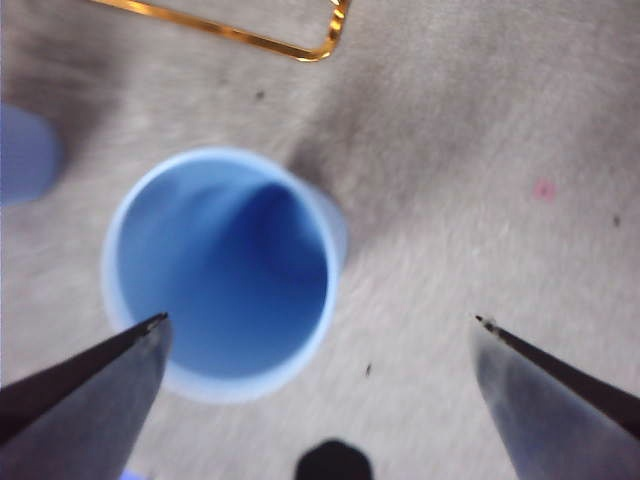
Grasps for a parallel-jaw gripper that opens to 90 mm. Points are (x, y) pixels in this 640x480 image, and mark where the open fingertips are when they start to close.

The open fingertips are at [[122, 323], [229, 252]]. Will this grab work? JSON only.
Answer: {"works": true}

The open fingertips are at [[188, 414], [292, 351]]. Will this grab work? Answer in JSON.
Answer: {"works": false, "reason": "finger_hits_object"}

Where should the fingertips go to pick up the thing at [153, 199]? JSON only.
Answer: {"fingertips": [[159, 314], [288, 158]]}

